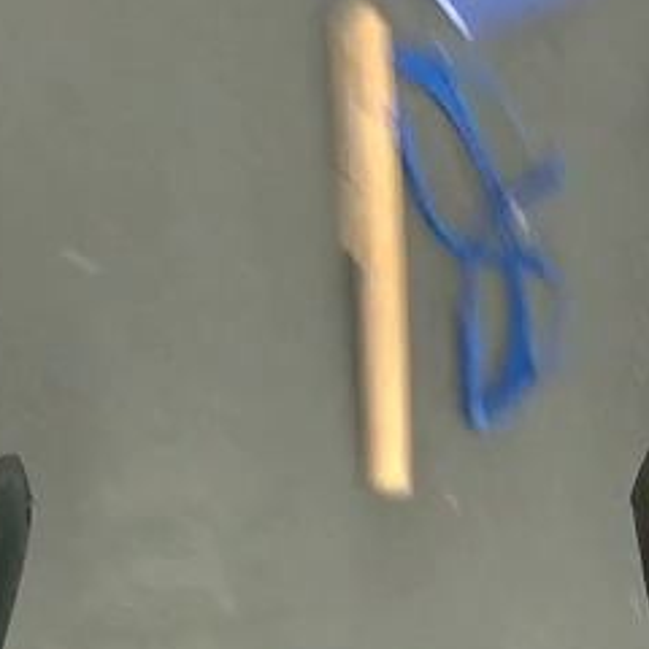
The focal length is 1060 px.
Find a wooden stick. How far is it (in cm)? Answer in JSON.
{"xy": [363, 60], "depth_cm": 39.1}
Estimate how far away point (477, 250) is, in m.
0.43
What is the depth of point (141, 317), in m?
0.35
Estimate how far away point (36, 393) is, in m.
0.33
